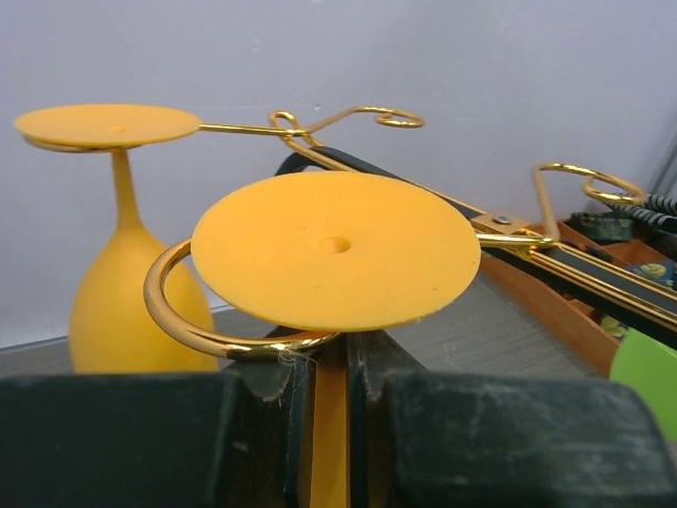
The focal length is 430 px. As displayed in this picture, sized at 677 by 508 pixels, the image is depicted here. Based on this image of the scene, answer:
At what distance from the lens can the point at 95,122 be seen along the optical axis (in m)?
0.19

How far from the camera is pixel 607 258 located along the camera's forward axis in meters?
0.55

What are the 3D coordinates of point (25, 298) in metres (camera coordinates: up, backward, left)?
(-0.046, -0.436, 0.325)

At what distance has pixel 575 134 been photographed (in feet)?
2.14

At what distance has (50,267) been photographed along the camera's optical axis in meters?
0.43

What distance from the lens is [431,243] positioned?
0.360ft

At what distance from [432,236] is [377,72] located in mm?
408

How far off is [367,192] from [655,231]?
0.72 m

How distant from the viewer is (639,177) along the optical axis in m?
0.79

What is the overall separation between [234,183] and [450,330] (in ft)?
1.02

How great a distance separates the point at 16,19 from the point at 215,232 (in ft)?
1.15

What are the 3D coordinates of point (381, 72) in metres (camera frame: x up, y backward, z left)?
(0.201, -0.471, -0.047)

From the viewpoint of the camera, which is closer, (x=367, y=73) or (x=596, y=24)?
(x=367, y=73)

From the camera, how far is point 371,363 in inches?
3.42

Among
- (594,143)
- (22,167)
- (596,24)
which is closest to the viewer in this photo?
(22,167)

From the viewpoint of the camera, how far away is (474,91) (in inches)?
21.04

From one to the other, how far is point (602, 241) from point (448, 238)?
669mm

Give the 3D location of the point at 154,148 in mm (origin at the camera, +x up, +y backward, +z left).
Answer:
(103, -414, 180)

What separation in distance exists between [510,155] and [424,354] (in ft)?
1.07

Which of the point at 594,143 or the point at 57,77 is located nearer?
the point at 57,77

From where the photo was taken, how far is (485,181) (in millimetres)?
624

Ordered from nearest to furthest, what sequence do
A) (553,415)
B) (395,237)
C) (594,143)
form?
1. (553,415)
2. (395,237)
3. (594,143)

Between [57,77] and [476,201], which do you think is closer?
[57,77]
